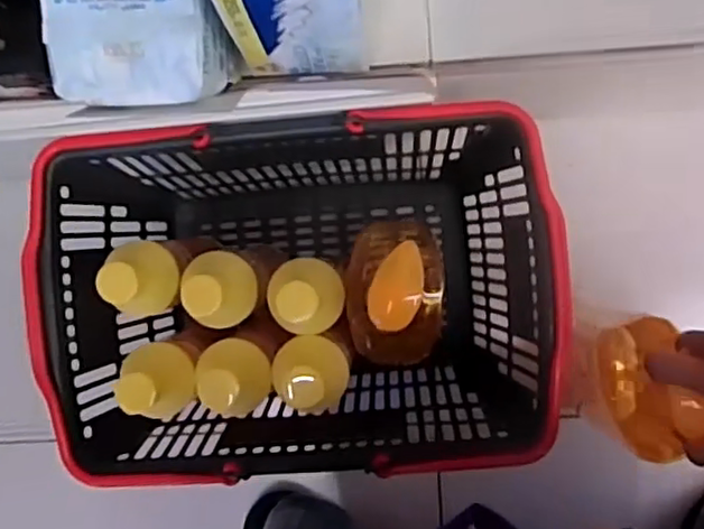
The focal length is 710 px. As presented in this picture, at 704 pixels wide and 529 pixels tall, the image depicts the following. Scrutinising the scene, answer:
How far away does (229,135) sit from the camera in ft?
1.67

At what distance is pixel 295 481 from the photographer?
2.411ft

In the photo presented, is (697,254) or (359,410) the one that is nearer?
(359,410)

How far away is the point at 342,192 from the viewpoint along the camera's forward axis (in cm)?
69.3

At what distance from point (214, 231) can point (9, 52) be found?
13.31 inches

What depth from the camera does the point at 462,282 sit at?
0.68m

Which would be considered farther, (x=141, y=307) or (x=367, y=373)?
(x=367, y=373)

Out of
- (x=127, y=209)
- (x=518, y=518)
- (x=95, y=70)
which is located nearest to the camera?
(x=95, y=70)

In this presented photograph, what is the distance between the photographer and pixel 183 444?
0.55 meters

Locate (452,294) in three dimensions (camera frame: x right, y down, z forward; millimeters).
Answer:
(96, 28, 682)

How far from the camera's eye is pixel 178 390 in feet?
1.59

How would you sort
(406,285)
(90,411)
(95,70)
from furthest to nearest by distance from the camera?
(90,411)
(406,285)
(95,70)

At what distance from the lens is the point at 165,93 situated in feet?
1.20

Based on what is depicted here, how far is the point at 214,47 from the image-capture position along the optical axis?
37.5 cm

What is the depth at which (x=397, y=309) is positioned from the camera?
46.1cm

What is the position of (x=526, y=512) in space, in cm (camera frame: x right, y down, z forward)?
(17.4, 24.8, 71.0)

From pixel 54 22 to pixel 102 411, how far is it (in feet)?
1.01

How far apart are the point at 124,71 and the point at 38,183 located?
185 millimetres

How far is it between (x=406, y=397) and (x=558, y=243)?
0.652 ft

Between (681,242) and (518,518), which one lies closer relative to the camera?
(518,518)

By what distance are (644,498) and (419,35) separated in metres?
0.52

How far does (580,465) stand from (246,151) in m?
0.46

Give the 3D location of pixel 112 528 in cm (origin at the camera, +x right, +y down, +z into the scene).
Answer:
(-35.9, 39.5, 106.7)
